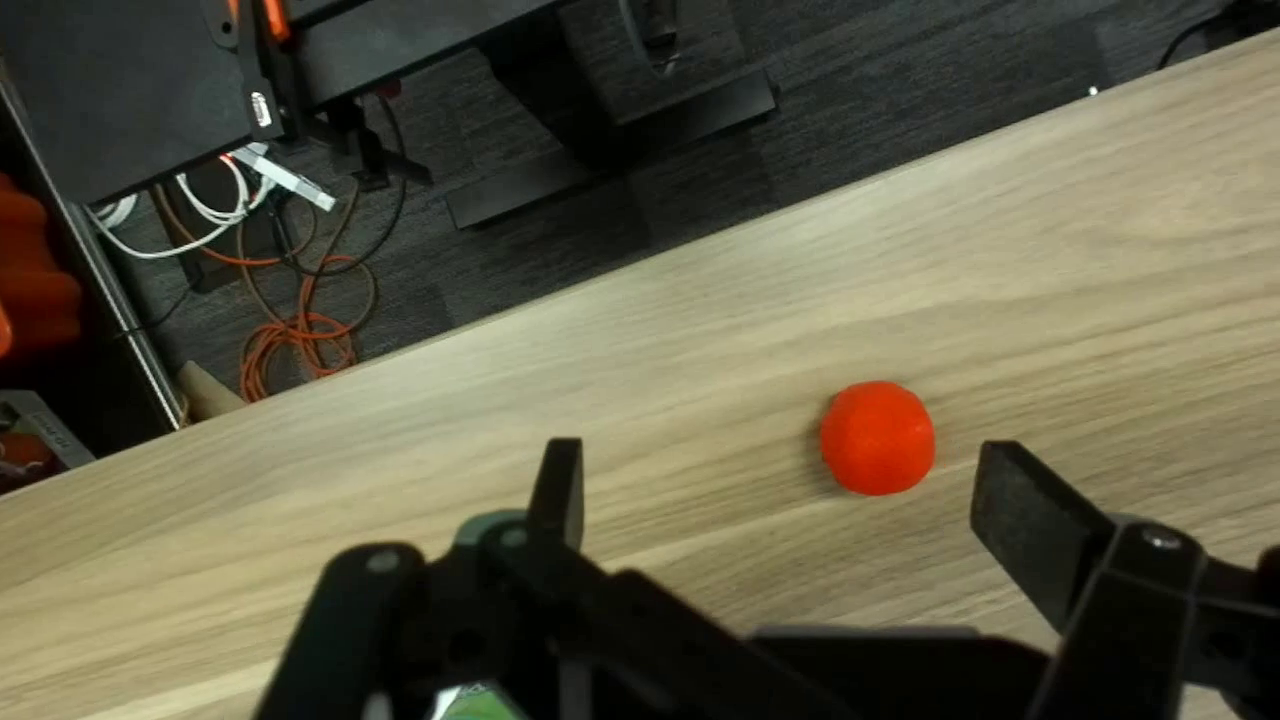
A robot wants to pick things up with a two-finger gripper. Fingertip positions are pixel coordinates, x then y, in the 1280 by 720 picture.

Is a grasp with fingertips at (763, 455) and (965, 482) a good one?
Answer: Yes

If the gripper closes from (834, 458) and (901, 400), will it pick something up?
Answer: No

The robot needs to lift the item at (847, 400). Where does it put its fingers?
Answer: [[810, 484], [926, 372]]

